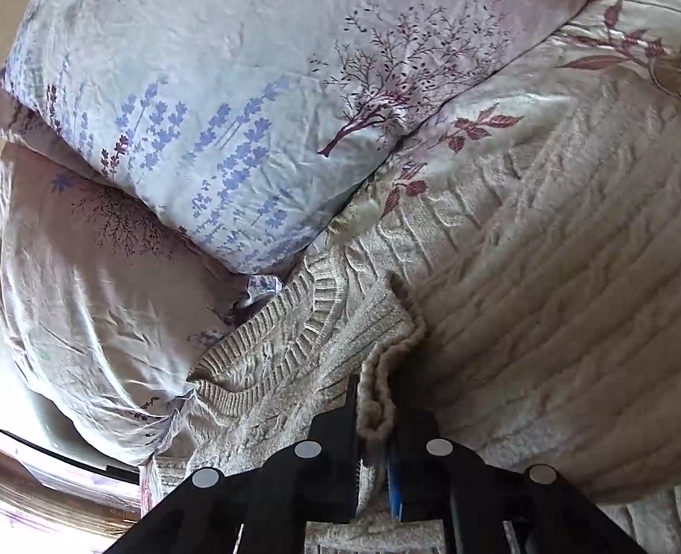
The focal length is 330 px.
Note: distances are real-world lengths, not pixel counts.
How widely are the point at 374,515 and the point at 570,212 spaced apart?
0.130m

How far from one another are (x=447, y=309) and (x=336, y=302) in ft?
0.279

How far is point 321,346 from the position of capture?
18.9cm

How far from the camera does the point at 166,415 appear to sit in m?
0.367

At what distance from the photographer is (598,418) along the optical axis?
61 millimetres

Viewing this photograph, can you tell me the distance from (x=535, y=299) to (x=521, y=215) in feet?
0.110

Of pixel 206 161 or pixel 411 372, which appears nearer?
pixel 411 372

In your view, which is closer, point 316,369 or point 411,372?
point 411,372

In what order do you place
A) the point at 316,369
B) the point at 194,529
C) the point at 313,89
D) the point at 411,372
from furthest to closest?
the point at 316,369, the point at 313,89, the point at 411,372, the point at 194,529

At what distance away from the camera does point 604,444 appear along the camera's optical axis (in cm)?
5.6

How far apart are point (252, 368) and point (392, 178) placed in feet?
0.590

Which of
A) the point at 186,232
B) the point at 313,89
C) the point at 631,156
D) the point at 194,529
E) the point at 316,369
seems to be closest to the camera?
the point at 194,529

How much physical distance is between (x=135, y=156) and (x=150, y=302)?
12.2 cm

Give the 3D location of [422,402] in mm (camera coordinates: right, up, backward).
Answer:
(29, -45, -112)

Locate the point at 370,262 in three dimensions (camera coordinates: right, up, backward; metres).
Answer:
(0.016, 0.008, -0.182)

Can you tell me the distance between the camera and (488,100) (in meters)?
0.160

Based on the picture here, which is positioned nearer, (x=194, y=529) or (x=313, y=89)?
(x=194, y=529)

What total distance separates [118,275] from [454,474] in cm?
28.1

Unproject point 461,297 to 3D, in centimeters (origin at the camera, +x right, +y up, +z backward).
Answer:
(4.5, -0.8, -11.9)

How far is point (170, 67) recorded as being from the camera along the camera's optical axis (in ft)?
0.460

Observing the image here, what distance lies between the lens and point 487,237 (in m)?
0.119

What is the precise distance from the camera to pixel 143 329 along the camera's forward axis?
25.6 centimetres

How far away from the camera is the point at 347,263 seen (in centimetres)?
19.7
